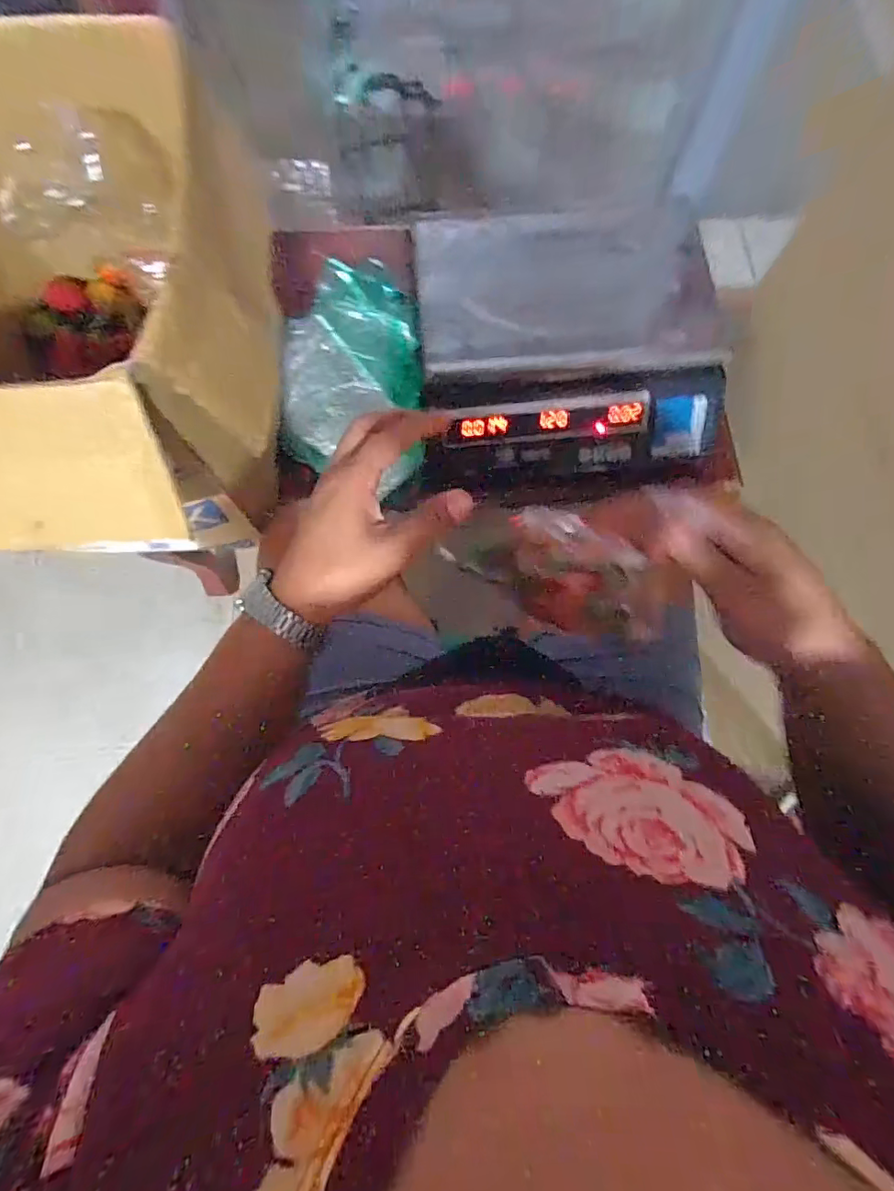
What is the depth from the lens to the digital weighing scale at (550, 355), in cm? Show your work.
Edge pixels: (421, 352), (726, 352)
Physical span across the line of sight ≈ 36.0 cm
Span in pixels = 726 - 421 = 305 px
Focal length ≈ 530 px
Depth = focal length · physical span / span in pixels = 530 · 36.0 / 305 = 62.6 cm
